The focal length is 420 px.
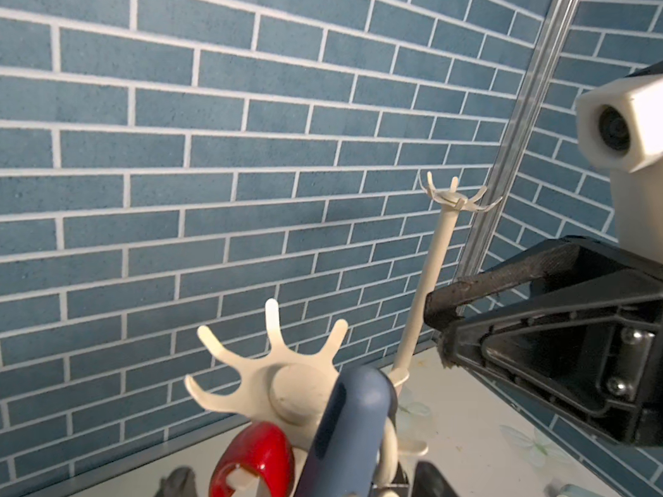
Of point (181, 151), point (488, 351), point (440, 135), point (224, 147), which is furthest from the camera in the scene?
point (440, 135)

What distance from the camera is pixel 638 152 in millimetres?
172

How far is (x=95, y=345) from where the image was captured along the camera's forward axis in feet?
1.593

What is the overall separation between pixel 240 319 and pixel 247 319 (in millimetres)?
12

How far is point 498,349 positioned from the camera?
0.185m

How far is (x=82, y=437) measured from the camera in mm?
533

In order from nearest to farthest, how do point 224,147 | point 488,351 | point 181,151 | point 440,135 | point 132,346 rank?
point 488,351 → point 181,151 → point 224,147 → point 132,346 → point 440,135

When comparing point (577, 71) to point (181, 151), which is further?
point (577, 71)

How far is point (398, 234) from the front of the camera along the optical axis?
2.498 ft

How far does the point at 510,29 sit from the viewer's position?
0.704 metres

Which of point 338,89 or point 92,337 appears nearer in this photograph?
point 92,337

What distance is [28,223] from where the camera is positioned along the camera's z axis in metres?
0.383

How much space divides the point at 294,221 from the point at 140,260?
211mm

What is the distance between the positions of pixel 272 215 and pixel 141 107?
0.214 meters

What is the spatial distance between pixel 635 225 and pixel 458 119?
561mm

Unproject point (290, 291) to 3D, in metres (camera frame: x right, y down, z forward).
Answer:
(-0.066, 0.063, 0.655)

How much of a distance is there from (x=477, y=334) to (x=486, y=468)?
62.5cm

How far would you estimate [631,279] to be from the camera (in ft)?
0.582

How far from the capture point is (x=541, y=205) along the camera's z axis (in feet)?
2.717

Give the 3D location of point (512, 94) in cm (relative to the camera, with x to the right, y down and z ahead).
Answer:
(32.9, -26.5, 79.2)

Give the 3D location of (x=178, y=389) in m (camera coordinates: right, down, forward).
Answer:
(-0.220, 0.186, 0.598)

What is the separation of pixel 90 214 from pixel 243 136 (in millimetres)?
182

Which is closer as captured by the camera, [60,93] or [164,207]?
[60,93]
